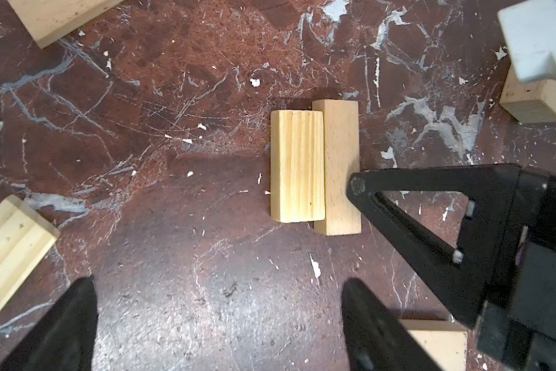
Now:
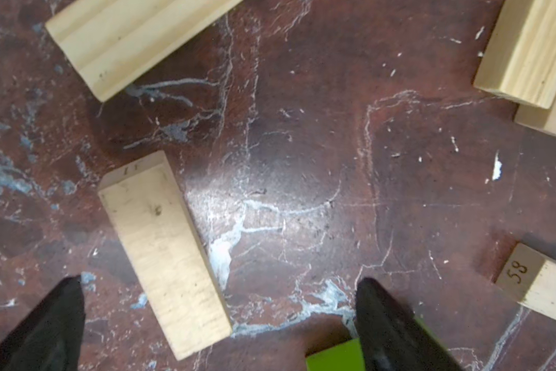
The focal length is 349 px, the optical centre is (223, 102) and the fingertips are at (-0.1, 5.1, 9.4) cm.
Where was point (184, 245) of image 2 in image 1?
out of view
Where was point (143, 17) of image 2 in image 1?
out of view
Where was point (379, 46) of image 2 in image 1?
[186, 219]
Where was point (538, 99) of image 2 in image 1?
[313, 216]
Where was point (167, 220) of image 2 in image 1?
out of view
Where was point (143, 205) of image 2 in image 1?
out of view
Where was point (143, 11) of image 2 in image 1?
out of view
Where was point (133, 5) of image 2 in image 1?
out of view
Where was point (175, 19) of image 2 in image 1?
[2, 279]
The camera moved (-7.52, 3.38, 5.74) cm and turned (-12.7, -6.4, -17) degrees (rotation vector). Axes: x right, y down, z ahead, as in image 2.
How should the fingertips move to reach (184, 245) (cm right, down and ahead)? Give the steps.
Match in image 1: out of view, so can't triangulate
Estimated depth ≈ 13.3 cm
Right of the camera ≈ -1.5 cm
Down from the camera ≈ 5.1 cm
From the fingertips = (right, down, depth) - fingertips = (-1.5, 5.1, 13.3) - (-0.1, 5.1, 9.4) = (-1.4, 0.0, 3.9) cm
If I closed now, would that point be between the fingertips? no
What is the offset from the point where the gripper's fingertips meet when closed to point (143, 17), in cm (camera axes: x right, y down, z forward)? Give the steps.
Match in image 1: out of view, so can't triangulate
Estimated depth ≈ 11.4 cm
Right of the camera ≈ -2.6 cm
Down from the camera ≈ -2.6 cm
From the fingertips = (right, down, depth) - fingertips = (-2.6, -2.6, 11.4) - (-0.1, 5.1, 9.4) = (-2.5, -7.7, 2.0) cm
If I closed now, would that point be between the fingertips? no
